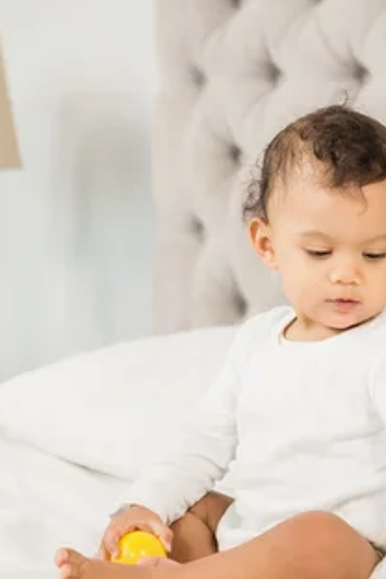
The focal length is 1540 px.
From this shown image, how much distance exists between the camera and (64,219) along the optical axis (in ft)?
11.3

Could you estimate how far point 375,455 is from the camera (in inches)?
67.0

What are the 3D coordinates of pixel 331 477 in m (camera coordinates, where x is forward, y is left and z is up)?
(1.70, -0.15, -0.21)

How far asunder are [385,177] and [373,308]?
0.15 meters

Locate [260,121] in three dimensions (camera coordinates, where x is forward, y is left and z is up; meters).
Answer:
(2.68, -0.12, 0.29)

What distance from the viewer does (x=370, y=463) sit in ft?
5.58

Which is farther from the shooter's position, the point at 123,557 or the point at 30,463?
the point at 30,463

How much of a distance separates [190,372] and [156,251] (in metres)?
0.66

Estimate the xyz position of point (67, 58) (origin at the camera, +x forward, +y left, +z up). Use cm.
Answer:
(340, 28, 51)

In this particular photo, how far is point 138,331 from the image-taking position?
3287mm

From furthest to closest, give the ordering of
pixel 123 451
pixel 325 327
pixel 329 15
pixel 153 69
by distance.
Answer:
pixel 153 69 > pixel 329 15 > pixel 123 451 > pixel 325 327

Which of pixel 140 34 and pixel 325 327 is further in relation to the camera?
pixel 140 34

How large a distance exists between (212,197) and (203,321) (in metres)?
0.23

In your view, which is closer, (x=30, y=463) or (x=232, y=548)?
(x=232, y=548)

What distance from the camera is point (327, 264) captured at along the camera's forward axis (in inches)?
67.8

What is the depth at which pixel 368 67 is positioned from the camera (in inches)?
99.4

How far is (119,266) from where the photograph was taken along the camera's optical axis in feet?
10.9

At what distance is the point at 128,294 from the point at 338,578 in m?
1.77

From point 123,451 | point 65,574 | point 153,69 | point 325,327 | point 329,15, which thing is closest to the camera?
point 65,574

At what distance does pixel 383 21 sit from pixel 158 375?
2.29 ft

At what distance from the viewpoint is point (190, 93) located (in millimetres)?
2845

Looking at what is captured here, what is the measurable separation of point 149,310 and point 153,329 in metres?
0.16

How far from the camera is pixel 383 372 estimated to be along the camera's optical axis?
168 cm
